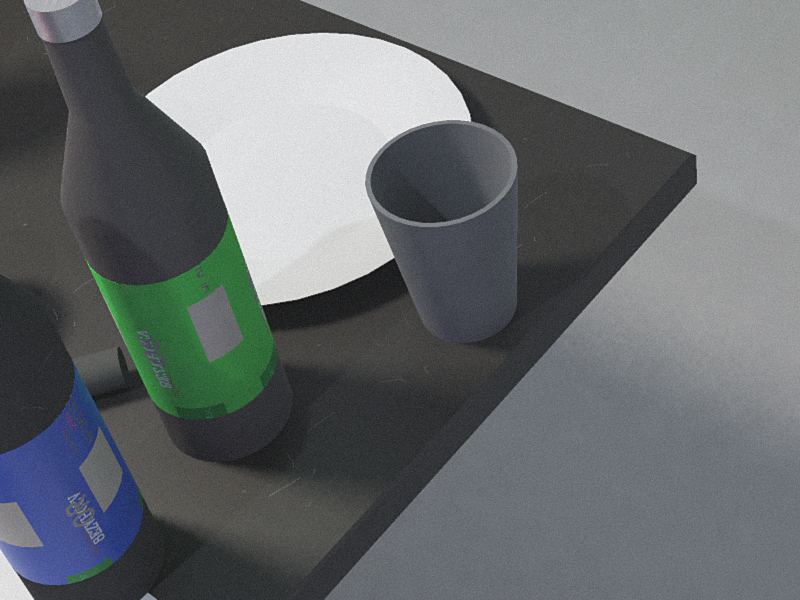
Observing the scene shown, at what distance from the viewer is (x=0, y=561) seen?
2.739ft

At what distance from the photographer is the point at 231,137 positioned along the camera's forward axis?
1039 mm

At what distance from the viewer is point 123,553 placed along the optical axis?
0.775 metres

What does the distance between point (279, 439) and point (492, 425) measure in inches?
42.72

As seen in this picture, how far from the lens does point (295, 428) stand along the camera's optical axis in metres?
0.863

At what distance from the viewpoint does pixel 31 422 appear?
684 millimetres

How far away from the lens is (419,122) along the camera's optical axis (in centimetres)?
100.5

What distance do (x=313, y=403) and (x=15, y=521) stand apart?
0.205 m

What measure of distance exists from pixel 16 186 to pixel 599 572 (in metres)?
0.952

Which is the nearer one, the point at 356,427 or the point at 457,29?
the point at 356,427

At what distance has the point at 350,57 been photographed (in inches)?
41.53

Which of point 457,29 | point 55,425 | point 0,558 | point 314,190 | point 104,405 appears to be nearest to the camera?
point 55,425

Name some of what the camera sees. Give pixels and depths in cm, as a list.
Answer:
- cup (458, 253): 81.5 cm

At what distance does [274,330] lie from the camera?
3.008 ft

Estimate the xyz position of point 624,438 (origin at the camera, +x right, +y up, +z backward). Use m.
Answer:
(0.279, -0.172, -1.878)

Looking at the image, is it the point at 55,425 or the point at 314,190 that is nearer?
the point at 55,425

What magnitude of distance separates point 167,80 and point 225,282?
0.335 metres

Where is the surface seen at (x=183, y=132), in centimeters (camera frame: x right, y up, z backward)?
(-10.6, 8.2, -73.7)
